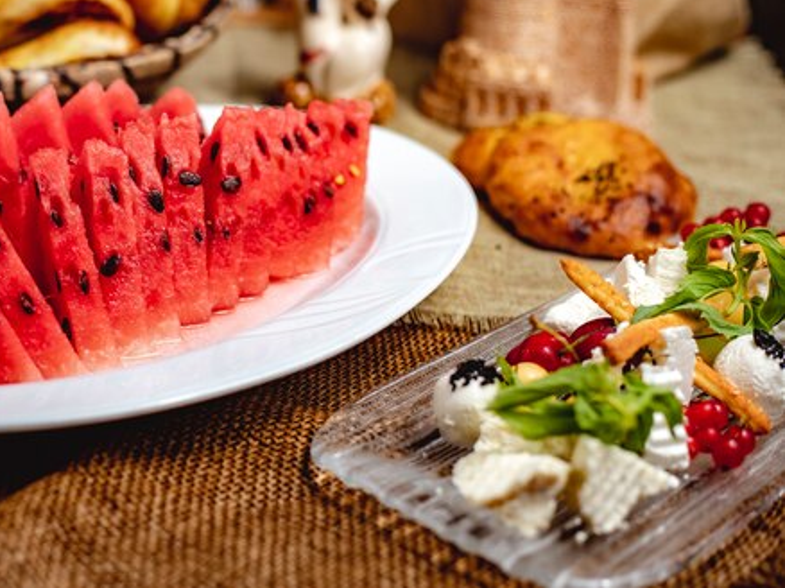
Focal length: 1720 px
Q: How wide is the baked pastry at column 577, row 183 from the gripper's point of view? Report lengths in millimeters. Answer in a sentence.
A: The estimated width of the baked pastry at column 577, row 183 is 64 mm.
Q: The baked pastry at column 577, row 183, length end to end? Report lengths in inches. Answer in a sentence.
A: The estimate for the length of the baked pastry at column 577, row 183 is 4.6 in.
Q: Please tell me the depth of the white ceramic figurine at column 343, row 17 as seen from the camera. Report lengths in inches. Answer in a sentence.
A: Seen from the camera, the white ceramic figurine at column 343, row 17 lies at a depth of 37.8 in.
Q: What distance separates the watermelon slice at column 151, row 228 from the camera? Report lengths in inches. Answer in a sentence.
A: The range from the camera to the watermelon slice at column 151, row 228 is 25.0 in.
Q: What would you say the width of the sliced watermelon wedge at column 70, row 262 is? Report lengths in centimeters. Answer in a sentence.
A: A gripper closing on the sliced watermelon wedge at column 70, row 262 needs an opening of about 2.2 cm.
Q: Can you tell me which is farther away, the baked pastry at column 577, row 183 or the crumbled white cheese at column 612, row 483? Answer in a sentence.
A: Out of the baked pastry at column 577, row 183 and the crumbled white cheese at column 612, row 483, the one further from the camera is the baked pastry.
